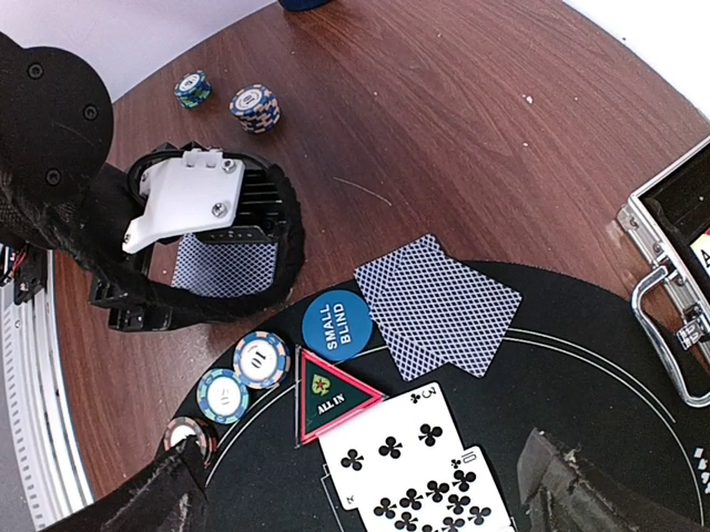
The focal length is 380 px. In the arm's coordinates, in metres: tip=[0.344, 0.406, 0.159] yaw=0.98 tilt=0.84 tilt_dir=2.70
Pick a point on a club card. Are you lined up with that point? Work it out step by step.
Club card: at (405, 432)
Spot straight below the gripper: (404, 439)
Offset right in the image ≈ 0.001 m
Offset up in the image ≈ 0.004 m
Image right, in the arm's axes = (cos(yaw), sin(yaw)) = (cos(0.98), sin(0.98)) = (0.557, 0.830)
Image up, in the arm's axes = (-sin(yaw), cos(yaw)) = (-0.830, 0.557)
Move = offset right × image right + offset up × image up = 0.001 × (0.557, 0.830) + 0.004 × (-0.830, 0.557) = (-0.003, 0.003) m
New position = tip + move = (0.344, 0.406) + (-0.003, 0.003) = (0.341, 0.409) m
Distance to move = √((-0.003)² + 0.003²) = 0.004 m
Lined up (within 0.02 m)? 0.004 < 0.02, so yes
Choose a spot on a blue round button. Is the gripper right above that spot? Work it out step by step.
Blue round button: at (336, 320)
Spot straight below the gripper: (404, 439)
Offset right in the image ≈ -0.041 m
Offset up in the image ≈ 0.079 m
Image right, in the arm's axes = (cos(yaw), sin(yaw)) = (cos(0.98), sin(0.98)) = (0.557, 0.830)
Image up, in the arm's axes = (-sin(yaw), cos(yaw)) = (-0.830, 0.557)
Move = offset right × image right + offset up × image up = -0.041 × (0.557, 0.830) + 0.079 × (-0.830, 0.557) = (-0.088, 0.010) m
New position = tip + move = (0.344, 0.406) + (-0.088, 0.010) = (0.256, 0.416) m
Distance to move = √((-0.088)² + 0.010²) = 0.089 m
Lined up (within 0.02 m)? 0.089 ≥ 0.02, so no
